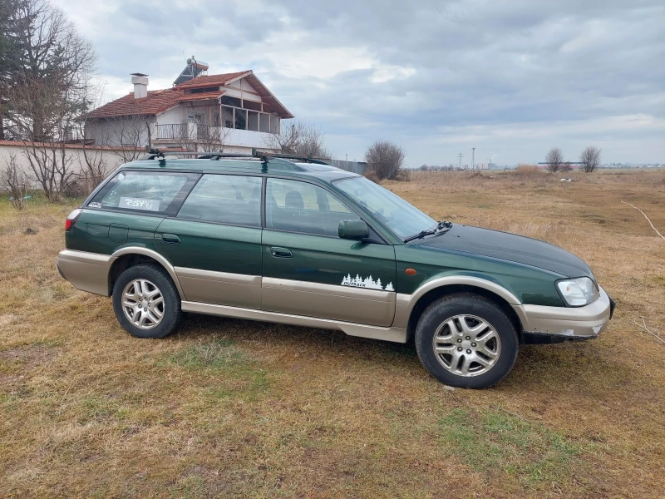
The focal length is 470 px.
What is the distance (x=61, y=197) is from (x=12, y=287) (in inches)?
487

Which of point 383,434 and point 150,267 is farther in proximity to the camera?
point 150,267

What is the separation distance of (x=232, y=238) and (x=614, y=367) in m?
3.44

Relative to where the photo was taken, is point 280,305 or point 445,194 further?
point 445,194

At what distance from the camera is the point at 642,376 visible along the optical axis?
3.83 metres

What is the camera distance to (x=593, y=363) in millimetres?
4055

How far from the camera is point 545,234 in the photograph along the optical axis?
10.6 meters

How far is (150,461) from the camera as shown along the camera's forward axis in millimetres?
2629

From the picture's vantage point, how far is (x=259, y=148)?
1109 inches

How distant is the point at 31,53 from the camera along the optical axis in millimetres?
24844

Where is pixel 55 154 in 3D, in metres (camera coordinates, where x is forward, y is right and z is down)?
(17.45, -10.34, -3.55)

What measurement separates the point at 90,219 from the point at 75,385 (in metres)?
1.66

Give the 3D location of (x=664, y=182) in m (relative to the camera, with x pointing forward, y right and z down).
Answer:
(38.50, 27.32, -5.51)

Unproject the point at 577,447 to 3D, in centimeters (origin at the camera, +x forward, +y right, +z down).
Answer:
(285, 149, 120)

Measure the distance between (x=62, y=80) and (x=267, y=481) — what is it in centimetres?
2173

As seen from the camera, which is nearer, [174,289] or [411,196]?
[174,289]

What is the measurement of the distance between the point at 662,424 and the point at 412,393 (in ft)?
5.41

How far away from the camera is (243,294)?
3988 mm

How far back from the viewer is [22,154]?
1845cm

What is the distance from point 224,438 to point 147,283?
196 centimetres

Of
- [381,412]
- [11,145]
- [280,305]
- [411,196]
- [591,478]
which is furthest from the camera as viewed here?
[411,196]

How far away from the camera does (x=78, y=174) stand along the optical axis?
60.3 feet

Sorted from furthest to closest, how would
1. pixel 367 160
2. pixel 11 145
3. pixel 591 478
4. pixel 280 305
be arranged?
pixel 367 160 → pixel 11 145 → pixel 280 305 → pixel 591 478
